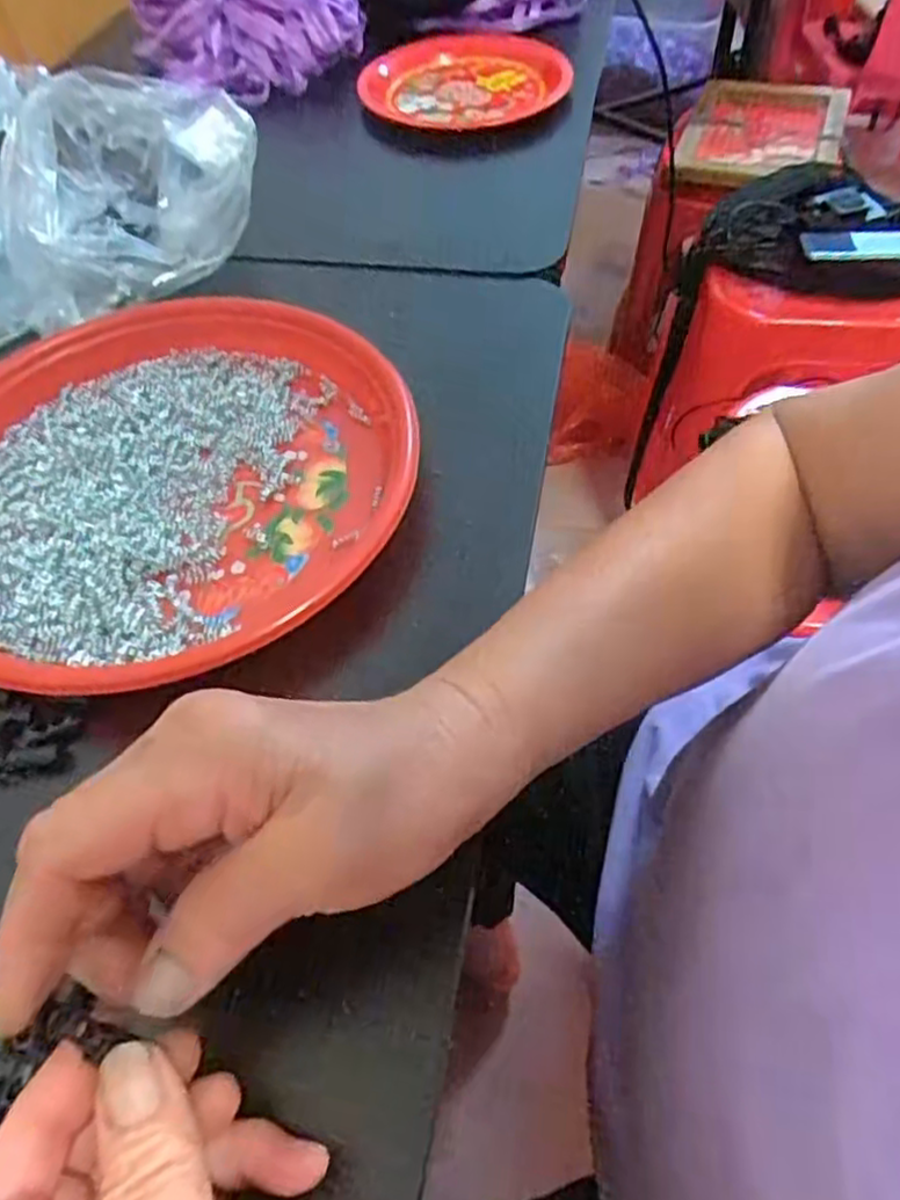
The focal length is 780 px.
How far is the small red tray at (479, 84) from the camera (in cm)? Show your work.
Opposite edges: (356, 84), (573, 84)
Actual size: about 17.4 cm
Size in the image = 573 - 356 = 217 px
Distance = focal length * actual size / size in the image = 780 * 17.4 / 217 = 62.5 cm
